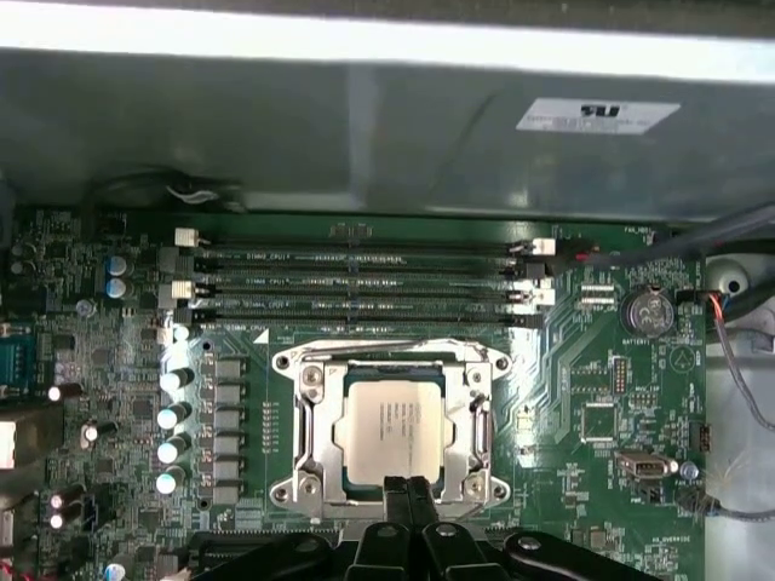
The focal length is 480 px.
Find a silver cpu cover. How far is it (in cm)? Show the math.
Position in the image: (396, 424)
Endpoints: (294, 429), (492, 429)
Size in pixels = 492 - 294 = 198 px
Actual size: about 8.3 cm
Depth = focal length * actual size / size in pixels = 480 * 8.3 / 198 = 20.1 cm
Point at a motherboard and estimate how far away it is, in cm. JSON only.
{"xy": [237, 368], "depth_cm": 19.4}
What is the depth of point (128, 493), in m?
0.20
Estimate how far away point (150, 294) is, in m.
0.20
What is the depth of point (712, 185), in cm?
15.7
